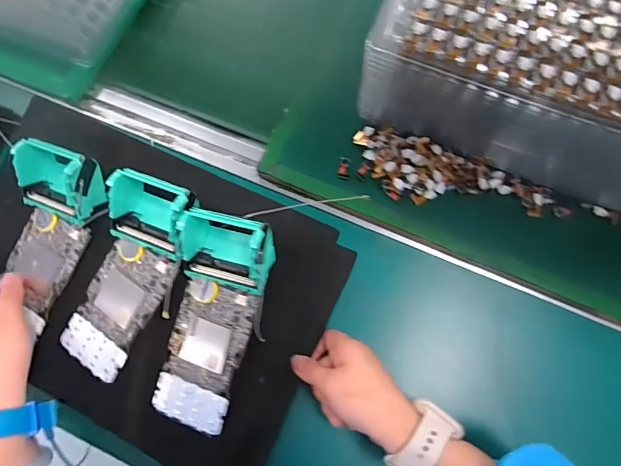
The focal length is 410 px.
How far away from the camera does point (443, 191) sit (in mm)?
415

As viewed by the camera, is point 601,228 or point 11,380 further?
point 601,228

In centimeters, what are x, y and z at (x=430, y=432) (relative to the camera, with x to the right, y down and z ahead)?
(8.7, 14.5, 29.6)

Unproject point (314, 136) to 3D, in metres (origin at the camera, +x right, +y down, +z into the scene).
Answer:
(0.004, -0.103, 0.435)

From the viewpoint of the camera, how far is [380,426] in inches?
12.12

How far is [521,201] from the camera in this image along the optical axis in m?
0.411

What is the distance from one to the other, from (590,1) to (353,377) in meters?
0.367

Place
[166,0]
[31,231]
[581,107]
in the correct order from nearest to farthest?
[581,107] → [31,231] → [166,0]

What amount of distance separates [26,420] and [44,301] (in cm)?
10.2

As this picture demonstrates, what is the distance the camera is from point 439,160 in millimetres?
413

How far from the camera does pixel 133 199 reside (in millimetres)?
362

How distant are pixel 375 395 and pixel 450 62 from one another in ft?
0.907

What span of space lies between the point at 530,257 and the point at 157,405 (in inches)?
15.14

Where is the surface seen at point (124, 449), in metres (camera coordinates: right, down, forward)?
(-0.167, 0.195, 0.368)

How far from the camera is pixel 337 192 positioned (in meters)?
0.428

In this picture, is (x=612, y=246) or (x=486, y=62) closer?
(x=486, y=62)

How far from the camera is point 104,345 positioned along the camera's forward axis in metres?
0.368

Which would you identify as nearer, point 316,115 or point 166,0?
point 316,115

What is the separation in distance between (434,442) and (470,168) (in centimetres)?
25.9

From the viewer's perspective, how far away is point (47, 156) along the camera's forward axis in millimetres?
375

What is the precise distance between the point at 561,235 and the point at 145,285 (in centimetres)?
40.3

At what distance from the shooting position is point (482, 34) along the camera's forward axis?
1.105 feet

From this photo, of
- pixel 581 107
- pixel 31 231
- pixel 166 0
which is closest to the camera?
pixel 581 107
